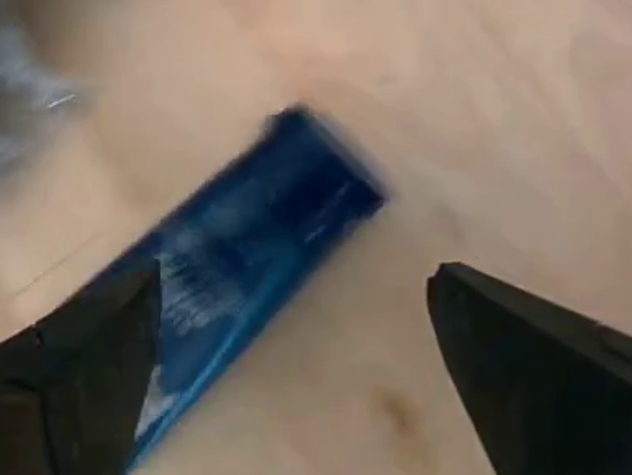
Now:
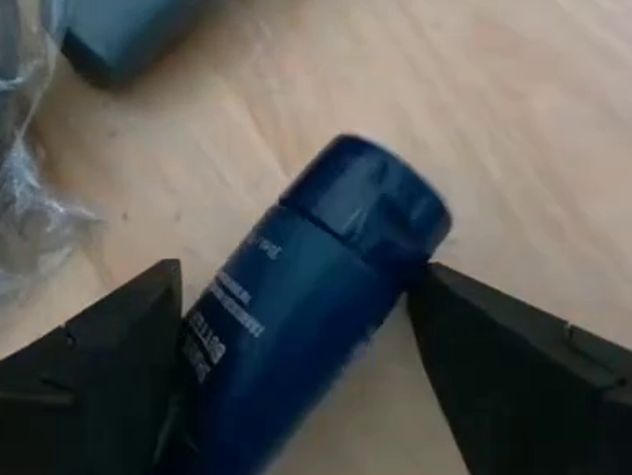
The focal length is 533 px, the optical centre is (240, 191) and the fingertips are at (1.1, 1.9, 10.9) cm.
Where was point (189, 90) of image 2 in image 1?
out of view
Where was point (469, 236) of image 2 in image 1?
[409, 89]
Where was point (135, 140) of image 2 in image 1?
[110, 18]
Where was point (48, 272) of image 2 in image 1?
[46, 138]
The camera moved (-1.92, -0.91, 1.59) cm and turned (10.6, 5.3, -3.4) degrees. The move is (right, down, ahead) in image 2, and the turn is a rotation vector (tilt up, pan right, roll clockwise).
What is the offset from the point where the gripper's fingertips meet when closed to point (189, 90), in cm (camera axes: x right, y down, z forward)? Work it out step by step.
Same point in image 1: out of view, so can't triangulate
Estimated depth: about 11.6 cm
Right of the camera = (x - centre x) * depth / focal length = (189 - 240) * 11.6 / 533 = -1.1 cm
Down from the camera = (y - centre y) * depth / focal length = (90 - 191) * 11.6 / 533 = -2.2 cm
From the fingertips = (right, down, depth) - fingertips = (-1.1, -2.2, 11.6) - (1.1, 1.9, 10.9) = (-2.2, -4.1, 0.7) cm
Between the fingers? no
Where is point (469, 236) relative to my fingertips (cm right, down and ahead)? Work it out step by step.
Same point in image 1: (409, 89)
Lens distortion: small
Corrected for the turn = (409, 89) rotated by (-10.6, -5.3, 3.4) degrees = (356, 198)
Shift in x = 356 - 469 = -113 px
Pixels from centre = 356 - 240 = 116 px
Depth = (focal length * move right - pixels from centre * move ahead) / shift = (533 * (-1.92) - 116 * 1.59) / (-113) = (-1023.36 - 184.44) / (-113) = -1207.8 / (-113) = 10.7 cm
Right of the camera = (x - centre x) * depth / focal length = (469 - 240) * 10.7 / 533 = 4.6 cm
Down from the camera = (y - centre y) * depth / focal length = (236 - 191) * 10.7 / 533 = 0.9 cm
From the fingertips = (right, down, depth) - fingertips = (4.6, 0.9, 10.7) - (1.1, 1.9, 10.9) = (3.5, -1.0, -0.2) cm
Between the fingers? maybe
